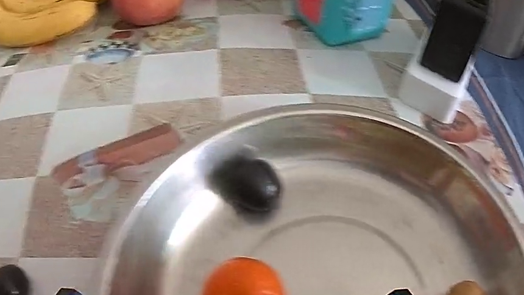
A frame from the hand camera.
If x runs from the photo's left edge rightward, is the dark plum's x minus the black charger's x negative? yes
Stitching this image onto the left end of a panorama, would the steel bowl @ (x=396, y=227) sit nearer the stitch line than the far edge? yes
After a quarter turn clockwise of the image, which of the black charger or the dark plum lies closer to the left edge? the dark plum
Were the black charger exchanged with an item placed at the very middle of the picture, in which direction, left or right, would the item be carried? right
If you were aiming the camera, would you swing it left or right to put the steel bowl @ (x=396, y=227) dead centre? right
